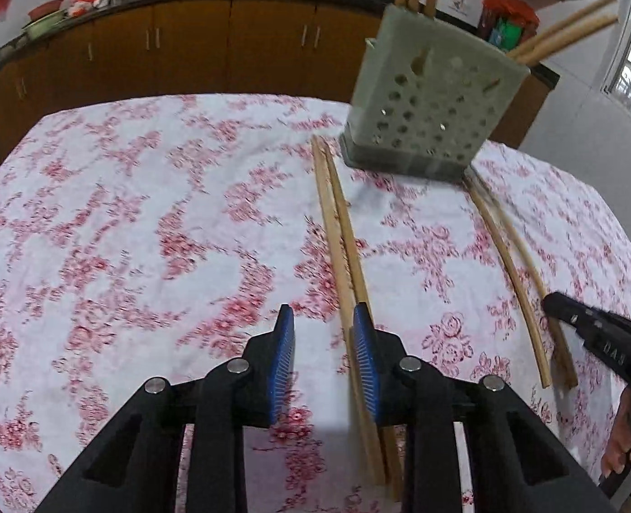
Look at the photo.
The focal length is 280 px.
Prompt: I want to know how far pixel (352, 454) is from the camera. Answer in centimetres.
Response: approximately 11.0 cm

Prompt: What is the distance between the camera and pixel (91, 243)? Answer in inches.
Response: approximately 5.8 in

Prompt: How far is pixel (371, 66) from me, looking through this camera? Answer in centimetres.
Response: approximately 17.3 cm

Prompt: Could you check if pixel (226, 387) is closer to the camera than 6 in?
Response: yes

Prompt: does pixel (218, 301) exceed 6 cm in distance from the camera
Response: yes

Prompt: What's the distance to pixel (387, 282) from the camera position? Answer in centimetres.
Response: approximately 17.3 cm

